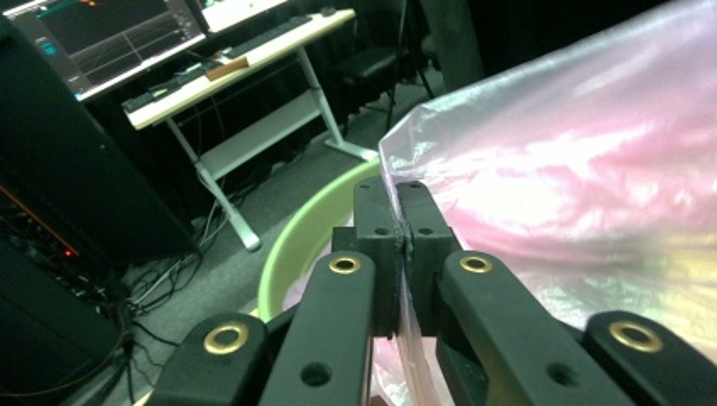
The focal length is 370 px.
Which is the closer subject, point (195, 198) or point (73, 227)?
point (73, 227)

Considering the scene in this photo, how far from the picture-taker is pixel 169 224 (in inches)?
61.01

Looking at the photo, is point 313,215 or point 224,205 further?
point 224,205

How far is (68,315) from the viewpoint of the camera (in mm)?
1216

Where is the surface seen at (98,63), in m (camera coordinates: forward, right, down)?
(1.437, -1.025, -0.553)

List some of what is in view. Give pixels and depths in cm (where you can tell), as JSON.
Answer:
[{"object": "film", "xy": [516, 175]}, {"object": "bin", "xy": [305, 246], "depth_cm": 28.1}]

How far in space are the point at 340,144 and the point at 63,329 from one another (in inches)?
59.41

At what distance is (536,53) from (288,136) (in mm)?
1439

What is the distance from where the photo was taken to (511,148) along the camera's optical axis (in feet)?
0.579

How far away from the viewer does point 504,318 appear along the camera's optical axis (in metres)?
0.059

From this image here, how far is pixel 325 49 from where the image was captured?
2103 millimetres

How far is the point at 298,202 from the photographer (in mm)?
1910

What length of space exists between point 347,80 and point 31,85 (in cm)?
129.6

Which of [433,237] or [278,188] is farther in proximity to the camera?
[278,188]

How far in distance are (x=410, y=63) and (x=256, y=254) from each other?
1.286 metres

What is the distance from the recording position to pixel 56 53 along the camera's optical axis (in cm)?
135.0

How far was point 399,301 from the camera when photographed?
0.289ft

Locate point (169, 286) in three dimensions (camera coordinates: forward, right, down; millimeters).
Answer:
(1713, -884, 391)
